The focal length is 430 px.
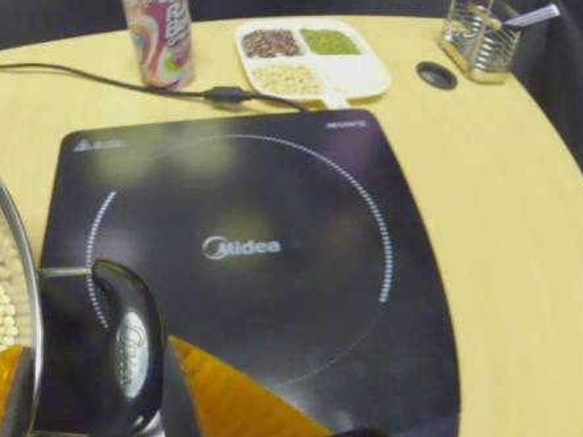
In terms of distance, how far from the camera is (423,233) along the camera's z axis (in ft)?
0.982

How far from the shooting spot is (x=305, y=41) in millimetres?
481

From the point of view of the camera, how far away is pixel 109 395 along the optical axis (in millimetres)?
114

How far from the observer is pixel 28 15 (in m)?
0.498

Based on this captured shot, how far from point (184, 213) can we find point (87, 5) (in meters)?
0.498

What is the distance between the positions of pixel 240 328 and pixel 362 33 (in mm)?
459

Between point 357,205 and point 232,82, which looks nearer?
point 357,205

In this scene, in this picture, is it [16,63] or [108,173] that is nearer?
[108,173]

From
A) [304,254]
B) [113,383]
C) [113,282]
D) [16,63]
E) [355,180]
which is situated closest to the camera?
[113,383]

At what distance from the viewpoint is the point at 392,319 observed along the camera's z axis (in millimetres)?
258

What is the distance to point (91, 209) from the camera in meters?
0.276

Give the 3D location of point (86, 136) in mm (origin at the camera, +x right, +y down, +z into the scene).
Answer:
(-168, -79, 316)

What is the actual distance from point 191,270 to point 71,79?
1.118 feet

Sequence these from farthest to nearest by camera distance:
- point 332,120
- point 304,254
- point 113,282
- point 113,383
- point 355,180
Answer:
1. point 332,120
2. point 355,180
3. point 304,254
4. point 113,282
5. point 113,383

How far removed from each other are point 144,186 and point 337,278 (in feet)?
0.513

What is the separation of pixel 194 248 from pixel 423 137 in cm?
27.5

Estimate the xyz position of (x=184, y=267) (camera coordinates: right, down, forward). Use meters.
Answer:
(-0.066, 0.036, 0.261)

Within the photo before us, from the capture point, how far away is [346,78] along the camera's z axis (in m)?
0.446

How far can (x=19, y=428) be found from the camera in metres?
0.076

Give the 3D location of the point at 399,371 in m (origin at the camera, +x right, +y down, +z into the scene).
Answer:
(0.076, 0.101, 0.238)

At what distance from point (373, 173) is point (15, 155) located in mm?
340

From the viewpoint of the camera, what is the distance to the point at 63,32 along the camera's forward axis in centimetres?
55.1
